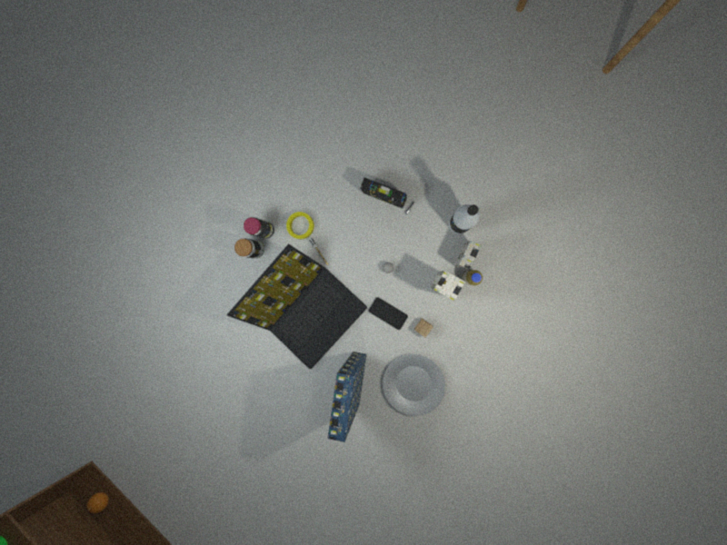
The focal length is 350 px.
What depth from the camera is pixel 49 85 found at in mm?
1539

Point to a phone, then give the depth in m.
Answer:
(388, 313), 1.328 m

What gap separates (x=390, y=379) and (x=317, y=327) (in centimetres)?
33.9

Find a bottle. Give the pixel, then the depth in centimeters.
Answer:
(463, 219), 108.2 centimeters

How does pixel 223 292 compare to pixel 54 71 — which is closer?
pixel 223 292

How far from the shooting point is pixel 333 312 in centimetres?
135.3

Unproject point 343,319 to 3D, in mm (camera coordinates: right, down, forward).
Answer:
(-75, 180, 1347)

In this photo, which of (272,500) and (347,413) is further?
(272,500)

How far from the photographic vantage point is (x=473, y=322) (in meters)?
1.29

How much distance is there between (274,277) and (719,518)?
171.9 centimetres

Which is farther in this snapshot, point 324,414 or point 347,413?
point 324,414

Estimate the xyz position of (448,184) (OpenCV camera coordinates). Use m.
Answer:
(0.316, -0.326, 1.307)

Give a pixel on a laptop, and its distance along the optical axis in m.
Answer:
(300, 305), 1.370 m

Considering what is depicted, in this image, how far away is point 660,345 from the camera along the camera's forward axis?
121.0 centimetres

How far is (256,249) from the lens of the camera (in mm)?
1326

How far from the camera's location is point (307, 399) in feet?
4.52

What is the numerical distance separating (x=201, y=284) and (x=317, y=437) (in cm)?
77.0

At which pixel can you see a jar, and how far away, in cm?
(258, 227), 125.8 cm

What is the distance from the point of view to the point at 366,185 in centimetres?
125.6

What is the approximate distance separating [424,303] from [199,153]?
1.09 m

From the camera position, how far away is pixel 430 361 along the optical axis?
129.8 cm
